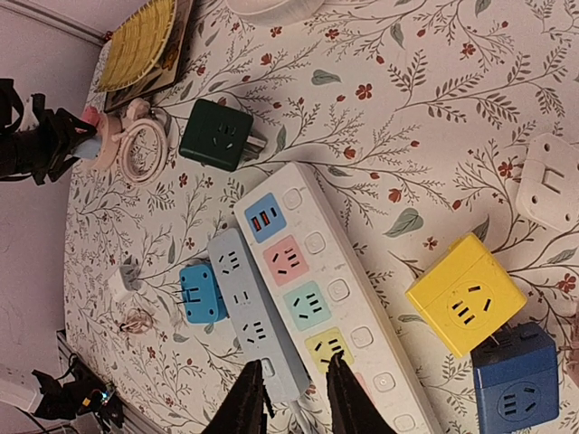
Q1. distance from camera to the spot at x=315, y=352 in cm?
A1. roughly 23.7 cm

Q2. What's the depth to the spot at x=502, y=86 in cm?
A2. roughly 20.3 cm

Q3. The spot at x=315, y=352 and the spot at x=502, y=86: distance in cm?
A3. roughly 27.5 cm

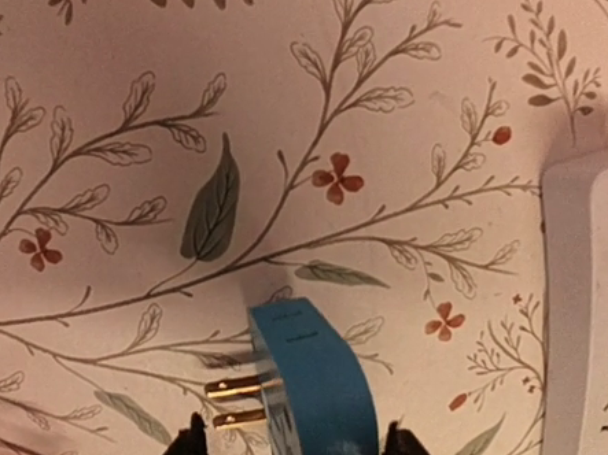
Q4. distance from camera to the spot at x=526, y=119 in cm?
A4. roughly 14.2 cm

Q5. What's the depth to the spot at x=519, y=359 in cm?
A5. roughly 16.4 cm

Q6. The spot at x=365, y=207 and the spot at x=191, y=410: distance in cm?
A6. roughly 8.3 cm

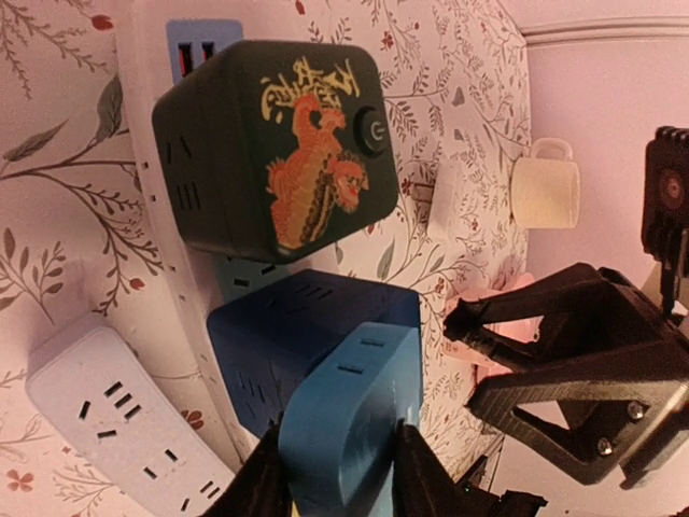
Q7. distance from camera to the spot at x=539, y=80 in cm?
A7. roughly 55.1 cm

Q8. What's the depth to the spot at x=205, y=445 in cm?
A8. roughly 13.9 cm

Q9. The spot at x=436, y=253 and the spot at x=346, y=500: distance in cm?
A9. roughly 26.8 cm

